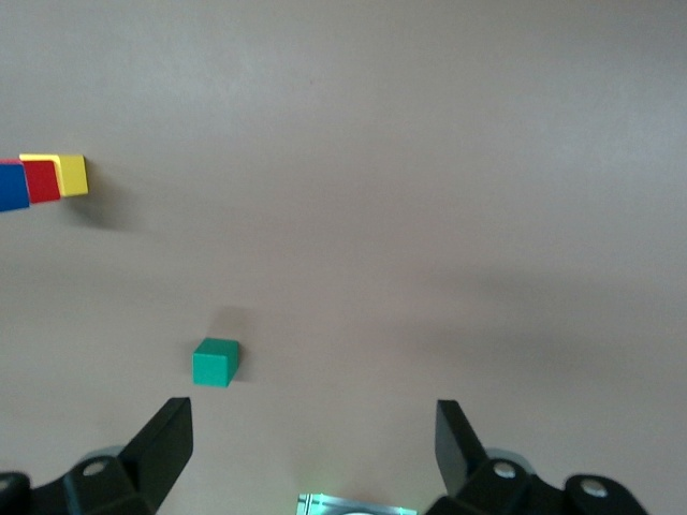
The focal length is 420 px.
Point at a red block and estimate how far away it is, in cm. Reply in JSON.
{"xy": [41, 177], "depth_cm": 48.1}
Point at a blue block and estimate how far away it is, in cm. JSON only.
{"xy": [13, 177], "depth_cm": 44.3}
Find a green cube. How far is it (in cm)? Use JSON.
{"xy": [216, 356], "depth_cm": 56.5}
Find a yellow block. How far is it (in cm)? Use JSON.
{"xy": [70, 166], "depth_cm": 52.5}
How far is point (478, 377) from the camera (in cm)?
61.0
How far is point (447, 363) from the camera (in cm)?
60.6
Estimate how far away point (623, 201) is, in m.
0.54
